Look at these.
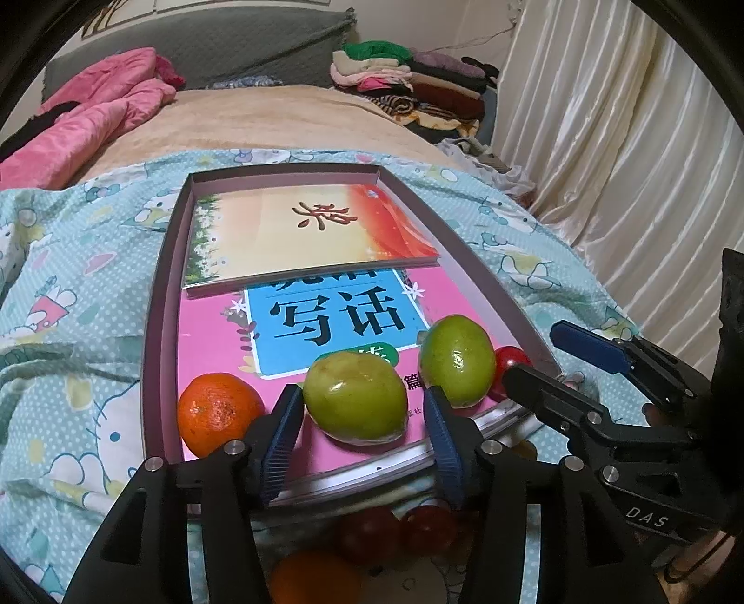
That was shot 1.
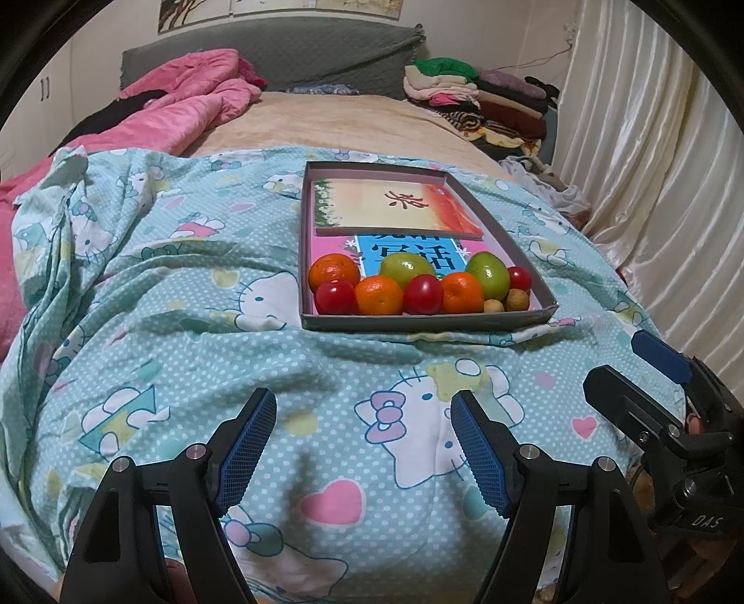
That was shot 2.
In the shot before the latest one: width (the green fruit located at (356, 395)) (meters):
0.042
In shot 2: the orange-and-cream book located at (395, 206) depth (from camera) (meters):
0.334
